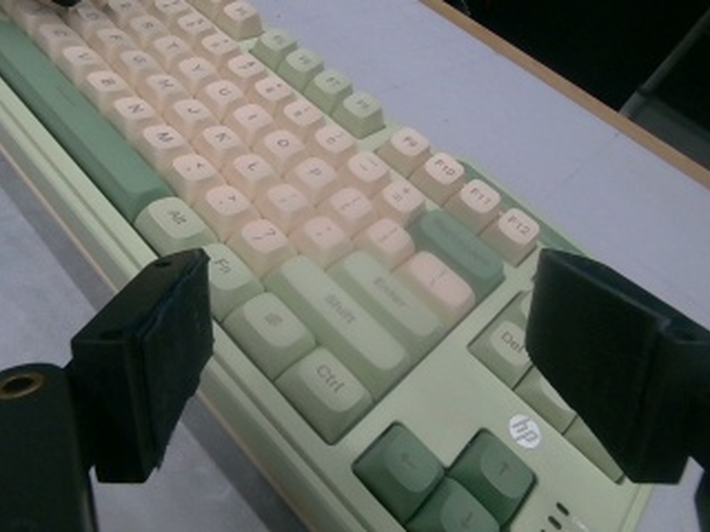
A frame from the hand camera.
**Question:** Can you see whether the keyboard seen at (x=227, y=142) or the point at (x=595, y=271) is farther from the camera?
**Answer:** the keyboard seen at (x=227, y=142)

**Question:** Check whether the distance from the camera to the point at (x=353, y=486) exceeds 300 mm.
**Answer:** No.

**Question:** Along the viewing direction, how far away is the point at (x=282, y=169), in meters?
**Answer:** 0.184 m or so.

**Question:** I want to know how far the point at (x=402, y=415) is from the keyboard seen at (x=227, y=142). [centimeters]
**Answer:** Estimated: 11.6 cm.

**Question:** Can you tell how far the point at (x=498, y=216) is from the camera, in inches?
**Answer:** Its depth is about 7.8 in.

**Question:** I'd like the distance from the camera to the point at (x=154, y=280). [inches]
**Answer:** 3.2 in, roughly.

